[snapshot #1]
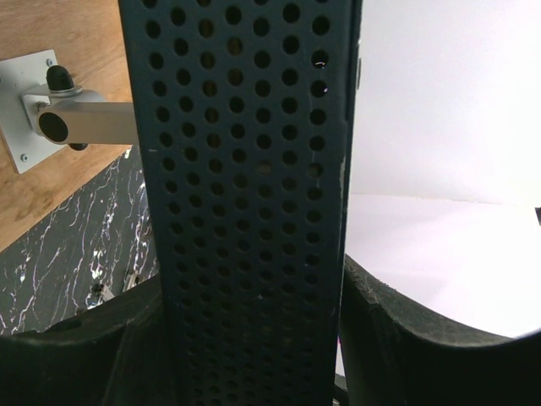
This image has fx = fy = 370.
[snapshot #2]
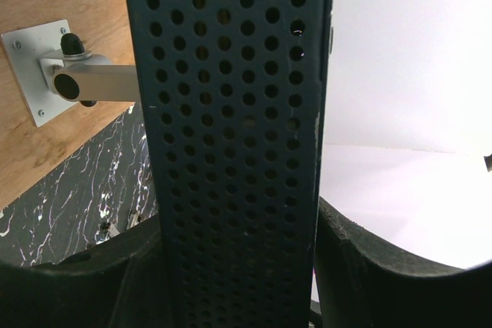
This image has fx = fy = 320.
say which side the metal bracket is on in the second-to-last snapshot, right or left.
Left
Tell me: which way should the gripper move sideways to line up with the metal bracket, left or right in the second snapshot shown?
Left
